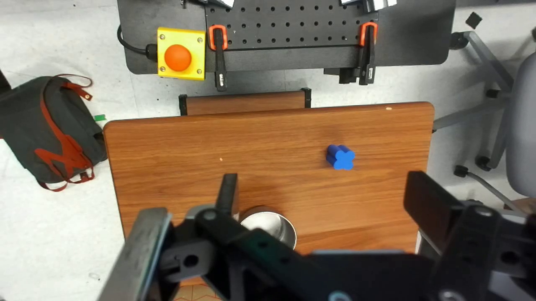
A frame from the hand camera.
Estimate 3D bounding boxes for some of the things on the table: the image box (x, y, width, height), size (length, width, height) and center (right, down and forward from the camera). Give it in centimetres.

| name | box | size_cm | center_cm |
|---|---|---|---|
| blue plastic block | [326, 145, 29, 25] | [3.6, 3.6, 5.1] | [12.6, 0.5, 54.4] |

